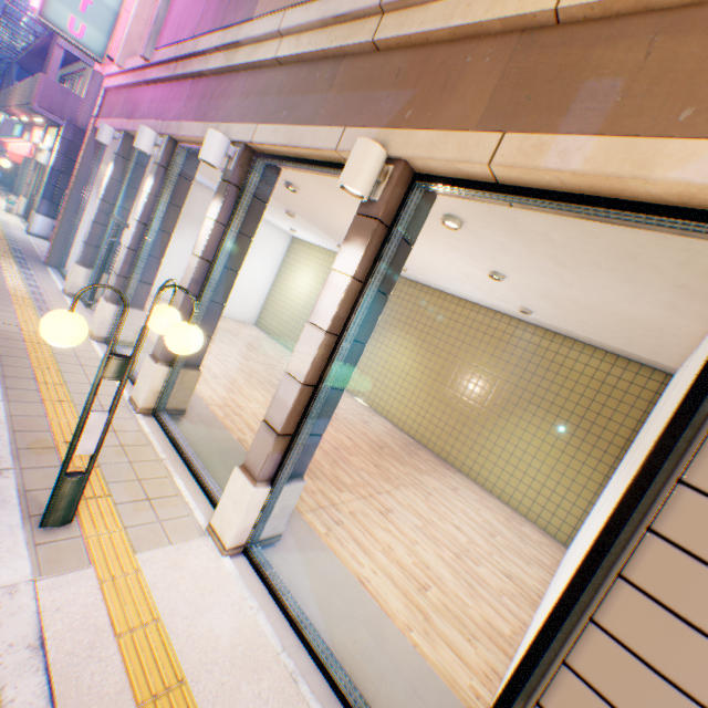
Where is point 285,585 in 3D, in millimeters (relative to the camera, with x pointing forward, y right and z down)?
(3652, -702, 2391)

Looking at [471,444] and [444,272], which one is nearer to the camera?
[444,272]

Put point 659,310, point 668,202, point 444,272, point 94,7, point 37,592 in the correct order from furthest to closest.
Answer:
point 94,7 > point 444,272 > point 659,310 > point 37,592 > point 668,202

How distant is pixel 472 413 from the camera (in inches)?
384

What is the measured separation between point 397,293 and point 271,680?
1046cm

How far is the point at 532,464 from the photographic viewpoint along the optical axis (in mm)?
8680

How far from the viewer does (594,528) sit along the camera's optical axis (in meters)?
3.35

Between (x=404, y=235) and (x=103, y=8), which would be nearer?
(x=404, y=235)

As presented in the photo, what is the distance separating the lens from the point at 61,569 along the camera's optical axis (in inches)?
112

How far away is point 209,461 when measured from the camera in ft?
16.6

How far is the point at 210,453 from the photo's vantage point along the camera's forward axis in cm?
528

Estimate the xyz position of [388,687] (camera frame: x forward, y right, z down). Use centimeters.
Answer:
(313, 31, 295)

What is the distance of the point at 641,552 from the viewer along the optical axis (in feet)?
5.71

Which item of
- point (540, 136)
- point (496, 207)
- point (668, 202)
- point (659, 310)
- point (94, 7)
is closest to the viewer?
point (668, 202)

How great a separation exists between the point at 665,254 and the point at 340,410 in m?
8.11

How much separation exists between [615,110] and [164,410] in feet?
20.7

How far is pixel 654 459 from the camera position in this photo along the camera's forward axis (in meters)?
1.97

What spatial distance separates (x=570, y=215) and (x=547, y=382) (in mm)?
7014

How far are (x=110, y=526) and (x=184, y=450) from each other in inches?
60.9

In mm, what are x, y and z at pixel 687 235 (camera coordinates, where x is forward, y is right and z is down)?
(2338, 2203, -785)

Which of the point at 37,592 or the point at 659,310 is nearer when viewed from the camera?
the point at 37,592

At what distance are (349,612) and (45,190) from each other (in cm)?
1730

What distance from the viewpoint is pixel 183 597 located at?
3.05 m
